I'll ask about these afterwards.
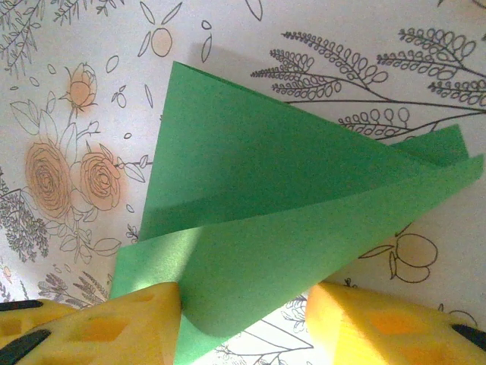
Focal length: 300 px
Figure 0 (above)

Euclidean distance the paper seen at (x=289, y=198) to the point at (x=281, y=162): 0.010 m
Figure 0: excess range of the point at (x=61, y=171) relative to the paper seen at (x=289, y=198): 0.060 m
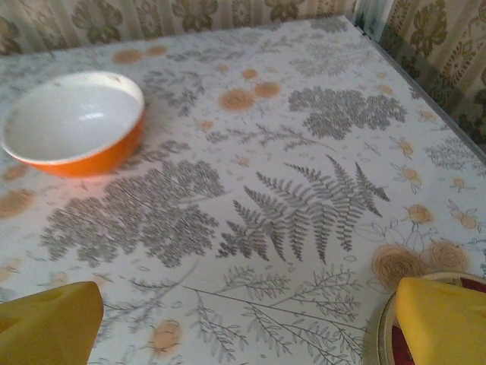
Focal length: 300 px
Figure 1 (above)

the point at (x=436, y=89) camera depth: 0.405 m
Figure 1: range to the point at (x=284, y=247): 0.234 m
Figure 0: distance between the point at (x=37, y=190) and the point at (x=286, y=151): 0.143 m
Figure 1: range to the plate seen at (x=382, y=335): 0.168 m
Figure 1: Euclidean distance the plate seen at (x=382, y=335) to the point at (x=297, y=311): 0.056 m
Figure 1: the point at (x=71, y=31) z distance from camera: 0.422 m
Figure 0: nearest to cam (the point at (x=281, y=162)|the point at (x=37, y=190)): The point at (x=281, y=162)
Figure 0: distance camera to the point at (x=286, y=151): 0.080 m
